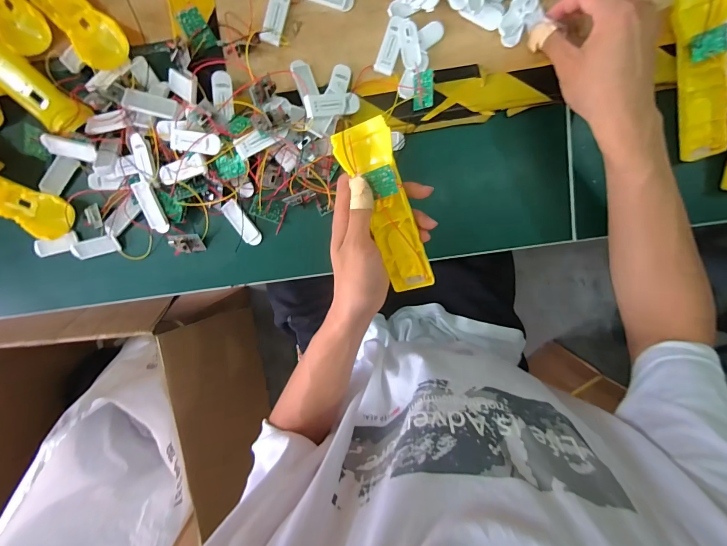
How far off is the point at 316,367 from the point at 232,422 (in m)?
0.59

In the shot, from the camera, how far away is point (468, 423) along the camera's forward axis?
284 mm

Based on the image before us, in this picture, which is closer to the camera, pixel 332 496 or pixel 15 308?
pixel 332 496

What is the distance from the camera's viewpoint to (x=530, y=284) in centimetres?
113.6

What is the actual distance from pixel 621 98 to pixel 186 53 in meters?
0.43

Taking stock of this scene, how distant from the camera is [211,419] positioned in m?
0.75

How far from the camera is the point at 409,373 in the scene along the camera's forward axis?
363 mm

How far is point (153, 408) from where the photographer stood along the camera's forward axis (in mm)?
628

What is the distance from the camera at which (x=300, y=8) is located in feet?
1.17

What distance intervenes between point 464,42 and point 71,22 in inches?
16.56

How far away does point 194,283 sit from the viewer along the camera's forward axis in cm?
44.0

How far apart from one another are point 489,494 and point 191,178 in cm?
40.5

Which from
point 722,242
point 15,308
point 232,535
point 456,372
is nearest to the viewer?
point 232,535

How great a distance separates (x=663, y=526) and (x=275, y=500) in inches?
11.18

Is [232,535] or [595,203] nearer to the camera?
[232,535]

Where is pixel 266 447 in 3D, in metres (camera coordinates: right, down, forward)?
(-0.106, 0.189, 0.366)

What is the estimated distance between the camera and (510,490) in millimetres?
239

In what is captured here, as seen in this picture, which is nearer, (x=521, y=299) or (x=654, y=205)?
(x=654, y=205)

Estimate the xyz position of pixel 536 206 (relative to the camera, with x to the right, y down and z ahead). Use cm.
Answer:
(20.5, -7.9, 39.9)

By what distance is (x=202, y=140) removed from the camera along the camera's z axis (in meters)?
0.35

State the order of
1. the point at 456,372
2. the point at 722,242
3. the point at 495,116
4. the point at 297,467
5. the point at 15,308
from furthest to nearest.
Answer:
the point at 722,242
the point at 15,308
the point at 495,116
the point at 456,372
the point at 297,467

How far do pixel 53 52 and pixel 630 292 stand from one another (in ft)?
2.27

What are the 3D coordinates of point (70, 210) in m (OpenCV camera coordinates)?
(-0.342, -0.073, 0.393)
